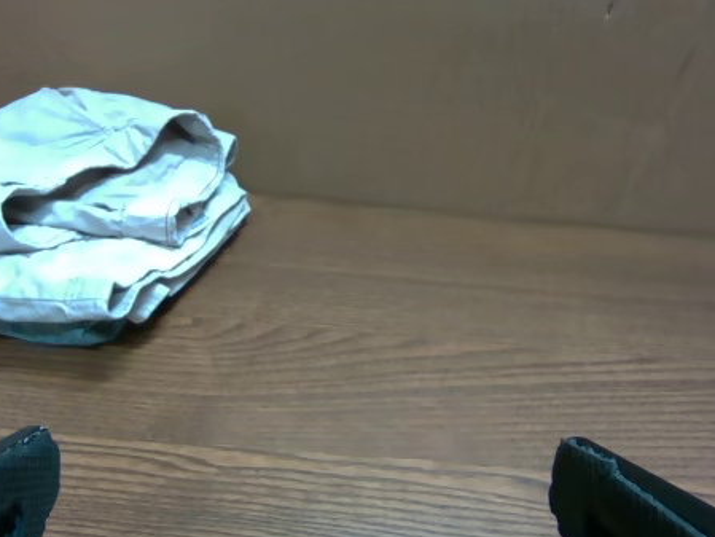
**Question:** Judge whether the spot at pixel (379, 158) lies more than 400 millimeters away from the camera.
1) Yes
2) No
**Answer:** 1) Yes

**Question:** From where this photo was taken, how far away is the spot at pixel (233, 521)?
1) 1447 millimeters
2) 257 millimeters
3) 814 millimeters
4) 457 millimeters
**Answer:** 2) 257 millimeters

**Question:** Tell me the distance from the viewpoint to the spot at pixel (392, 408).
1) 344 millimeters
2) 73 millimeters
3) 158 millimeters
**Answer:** 1) 344 millimeters

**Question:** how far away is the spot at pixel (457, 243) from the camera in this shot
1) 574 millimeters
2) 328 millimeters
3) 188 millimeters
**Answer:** 1) 574 millimeters

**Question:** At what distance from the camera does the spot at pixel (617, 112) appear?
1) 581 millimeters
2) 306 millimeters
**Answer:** 1) 581 millimeters

